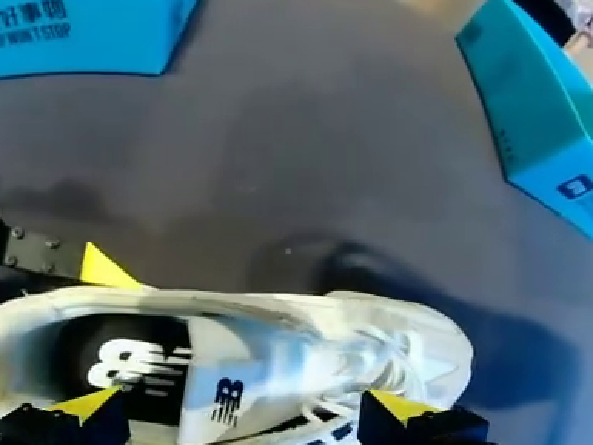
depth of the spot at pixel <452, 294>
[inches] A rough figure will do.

11

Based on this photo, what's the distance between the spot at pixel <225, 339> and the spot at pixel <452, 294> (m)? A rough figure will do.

0.24

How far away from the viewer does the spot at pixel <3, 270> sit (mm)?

160

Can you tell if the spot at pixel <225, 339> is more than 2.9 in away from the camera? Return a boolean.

true

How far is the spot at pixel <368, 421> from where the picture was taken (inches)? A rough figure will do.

4

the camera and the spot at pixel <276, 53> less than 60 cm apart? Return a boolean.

true

